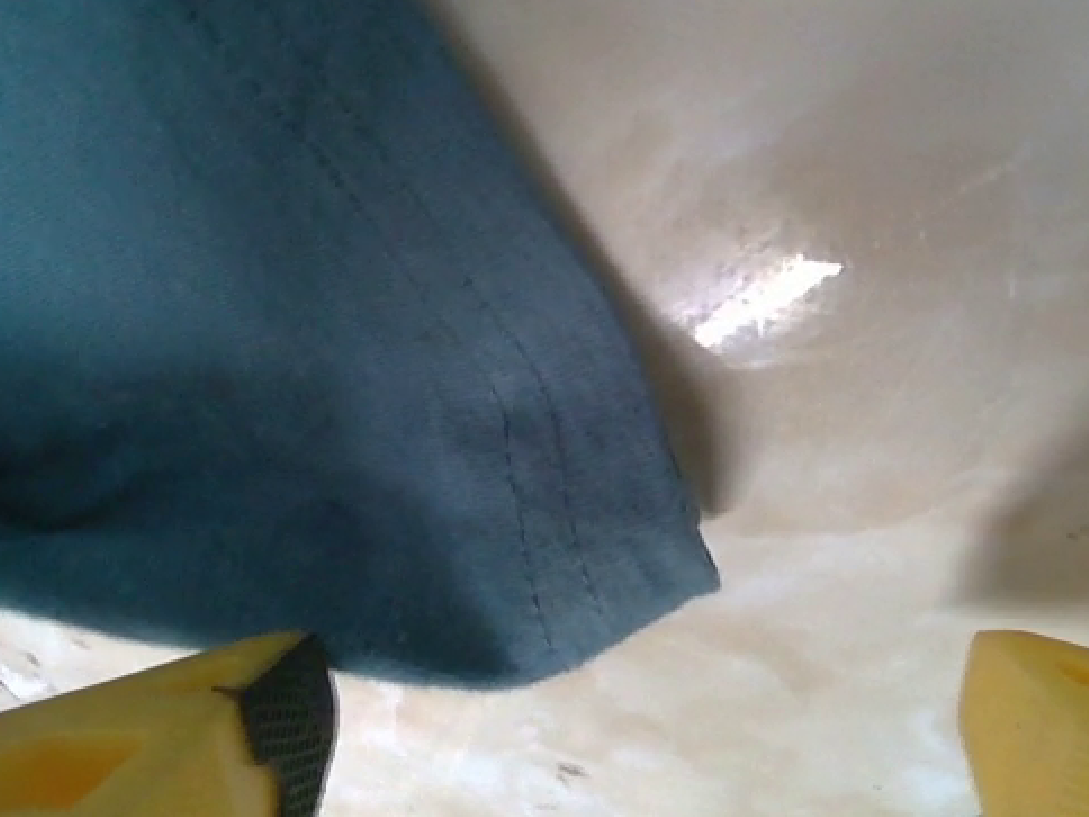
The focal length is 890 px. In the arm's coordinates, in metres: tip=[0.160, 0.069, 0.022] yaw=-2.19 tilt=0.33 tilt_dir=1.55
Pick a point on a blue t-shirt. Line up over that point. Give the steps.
Blue t-shirt: at (217, 241)
Spot straight below the gripper: (673, 590)
Gap right in the image ≈ -0.051 m
Gap up in the image ≈ 0.037 m
Image right, in the arm's axes = (cos(yaw), sin(yaw)) = (cos(-2.19), sin(-2.19)) = (-0.580, -0.814)
Image up, in the arm's axes = (-sin(yaw), cos(yaw)) = (0.814, -0.580)
Move = gap right × image right + gap up × image up = -0.051 × (-0.580, -0.814) + 0.037 × (0.814, -0.580) = (0.060, 0.020) m
New position = tip + move = (0.160, 0.069) + (0.060, 0.020) = (0.220, 0.089) m
Distance to move = √(0.060² + 0.020²) = 0.063 m
Lined up already (within 0.02 m)? 0.063 ≥ 0.02, so no
